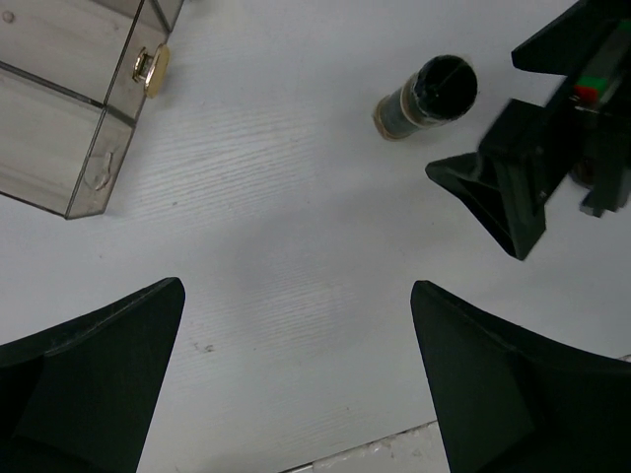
**Question:** how much further does the gripper need to advance to be level with the small black-capped spice bottle at [439, 94]
Answer in centimetres. Tell me briefly.
**Answer:** The small black-capped spice bottle at [439, 94]: 14.4 centimetres.

**Question:** How far should you strafe to line up with the small black-capped spice bottle at [439, 94]? Answer in centimetres. Answer in a sentence.
**Answer:** I'd say 8.5 centimetres right.

